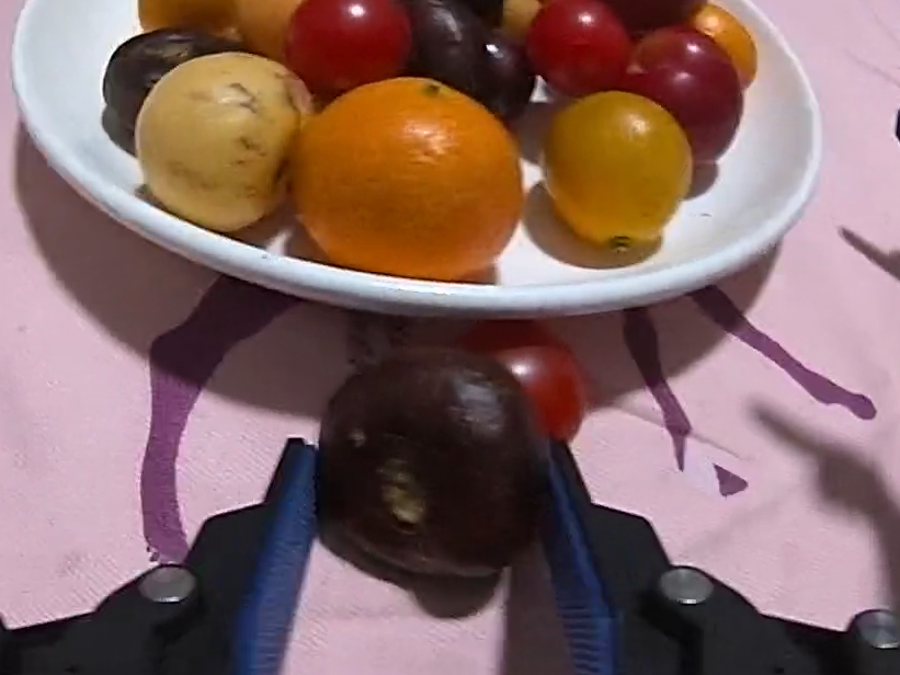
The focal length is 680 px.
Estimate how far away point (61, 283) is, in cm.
14.8
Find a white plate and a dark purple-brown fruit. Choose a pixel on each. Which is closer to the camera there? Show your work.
White plate: pixel (81, 10), depth ≈ 18.4 cm
Dark purple-brown fruit: pixel (433, 492), depth ≈ 10.5 cm
Depths: 10.5 < 18.4
Closer to the camera: dark purple-brown fruit
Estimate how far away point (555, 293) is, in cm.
11.9
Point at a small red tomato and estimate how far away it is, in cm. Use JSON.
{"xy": [547, 387], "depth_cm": 12.1}
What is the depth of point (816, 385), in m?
0.156
